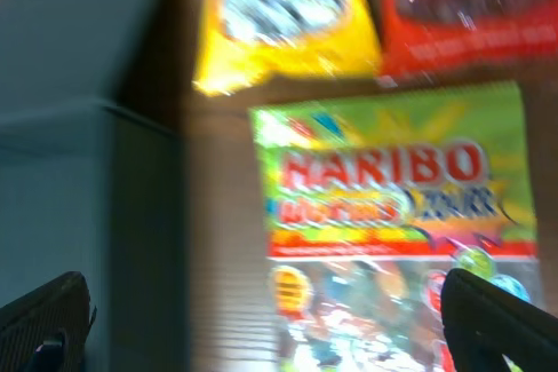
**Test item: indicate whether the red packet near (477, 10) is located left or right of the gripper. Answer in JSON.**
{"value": "right"}

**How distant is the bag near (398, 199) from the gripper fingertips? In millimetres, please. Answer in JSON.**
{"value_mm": 127}

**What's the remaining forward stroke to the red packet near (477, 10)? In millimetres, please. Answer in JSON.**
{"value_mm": 129}

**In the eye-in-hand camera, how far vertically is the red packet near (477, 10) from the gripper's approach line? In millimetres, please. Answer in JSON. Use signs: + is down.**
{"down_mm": -65}

